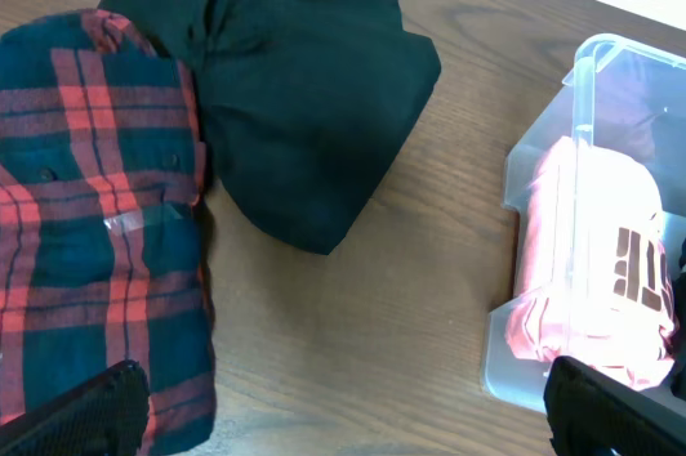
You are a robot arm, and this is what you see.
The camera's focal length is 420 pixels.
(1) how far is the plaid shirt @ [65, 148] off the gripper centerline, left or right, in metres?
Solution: 0.18 m to the left
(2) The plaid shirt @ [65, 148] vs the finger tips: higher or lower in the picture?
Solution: higher
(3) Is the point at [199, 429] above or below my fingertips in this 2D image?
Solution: below
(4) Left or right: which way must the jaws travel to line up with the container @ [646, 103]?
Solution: right
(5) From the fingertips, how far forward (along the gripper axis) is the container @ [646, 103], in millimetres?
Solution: 265 mm
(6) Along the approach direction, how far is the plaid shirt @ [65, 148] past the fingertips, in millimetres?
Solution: 194 mm
